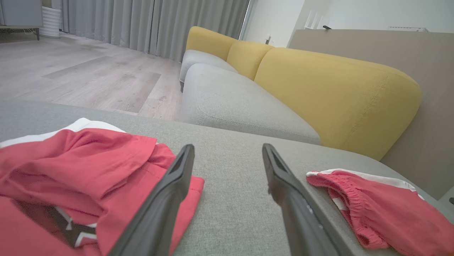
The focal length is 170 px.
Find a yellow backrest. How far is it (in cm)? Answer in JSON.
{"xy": [355, 98], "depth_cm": 67.7}
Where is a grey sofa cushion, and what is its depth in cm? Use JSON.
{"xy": [227, 103], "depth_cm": 65.1}
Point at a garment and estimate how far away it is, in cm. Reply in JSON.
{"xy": [393, 219], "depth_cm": 21.6}
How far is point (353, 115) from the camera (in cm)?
68.0
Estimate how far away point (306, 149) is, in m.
0.443
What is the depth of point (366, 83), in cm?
65.4
